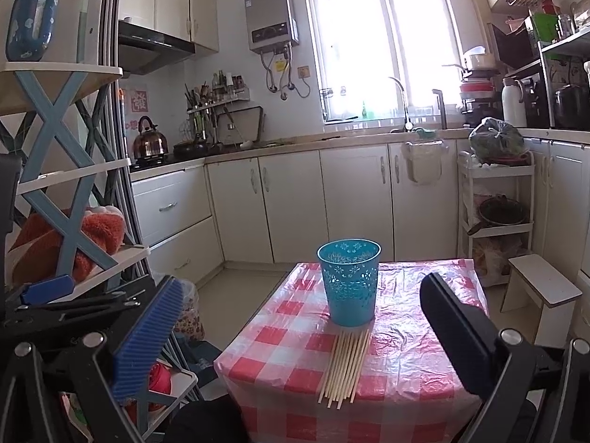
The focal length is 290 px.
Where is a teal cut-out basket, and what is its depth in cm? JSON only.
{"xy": [342, 277], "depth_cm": 53.3}
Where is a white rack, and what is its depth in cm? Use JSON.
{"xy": [470, 173], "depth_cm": 111.6}
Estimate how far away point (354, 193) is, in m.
1.55
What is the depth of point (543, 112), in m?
1.06
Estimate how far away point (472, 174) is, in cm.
110.6
